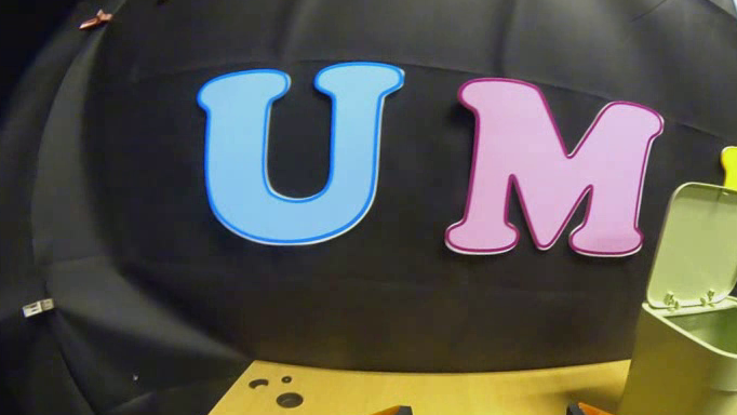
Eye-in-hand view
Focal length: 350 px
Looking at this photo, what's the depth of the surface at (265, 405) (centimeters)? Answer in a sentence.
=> The surface at (265, 405) is at a depth of 54.8 centimeters.
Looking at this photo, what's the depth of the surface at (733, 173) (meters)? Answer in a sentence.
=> In this image, the depth of the surface at (733, 173) is roughly 0.405 meters.
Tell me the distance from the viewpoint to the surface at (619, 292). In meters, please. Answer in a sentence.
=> The range from the camera to the surface at (619, 292) is 0.489 meters.
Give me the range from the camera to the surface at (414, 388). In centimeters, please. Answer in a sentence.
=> Looking through the camera, the surface at (414, 388) is about 59.1 centimeters away.
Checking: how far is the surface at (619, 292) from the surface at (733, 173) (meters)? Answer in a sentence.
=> Taking depth into account, the surface at (619, 292) and the surface at (733, 173) are 0.400 meters apart.
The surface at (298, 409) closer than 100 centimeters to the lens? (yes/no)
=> Yes.
